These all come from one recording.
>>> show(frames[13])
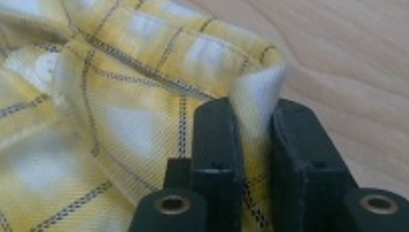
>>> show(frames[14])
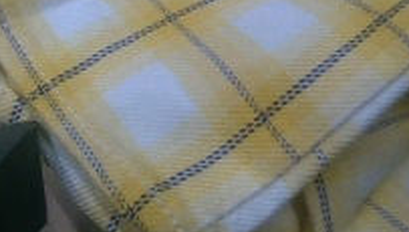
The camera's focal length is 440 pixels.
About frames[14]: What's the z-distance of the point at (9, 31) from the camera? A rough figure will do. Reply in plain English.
In camera coordinates, the point at (9, 31) has a depth of 0.10 meters.
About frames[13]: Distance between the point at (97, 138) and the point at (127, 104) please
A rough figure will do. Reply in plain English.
The direct distance between the point at (97, 138) and the point at (127, 104) works out to 0.01 meters.
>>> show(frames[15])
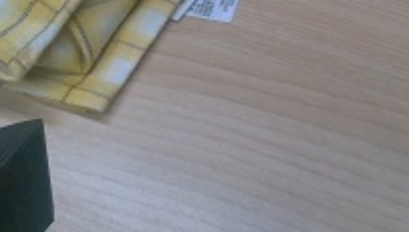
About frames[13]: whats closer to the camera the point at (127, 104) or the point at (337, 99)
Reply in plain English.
Weighing the point at (127, 104) against the point at (337, 99) for camera distance, the nearer is the point at (127, 104).
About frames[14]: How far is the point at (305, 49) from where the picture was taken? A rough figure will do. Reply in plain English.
The estimated depth of the point at (305, 49) from the camera is 0.10 meters.
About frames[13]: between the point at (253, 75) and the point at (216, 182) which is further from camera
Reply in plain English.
For the point at (253, 75) versus the point at (216, 182), the deeper object is the point at (253, 75).
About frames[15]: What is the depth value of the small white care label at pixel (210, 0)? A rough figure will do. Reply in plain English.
The small white care label at pixel (210, 0) has a depth from the camera of 0.21 meters.
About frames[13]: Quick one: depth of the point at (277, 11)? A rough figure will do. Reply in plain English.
Measured from the camera, the point at (277, 11) is 0.17 meters away.
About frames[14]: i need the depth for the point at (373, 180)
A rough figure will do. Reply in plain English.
The distance between the camera and the point at (373, 180) comes out to 0.10 meters.
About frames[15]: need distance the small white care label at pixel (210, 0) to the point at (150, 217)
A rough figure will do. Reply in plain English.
A string stretched from the small white care label at pixel (210, 0) to the point at (150, 217) would measure 0.11 meters.
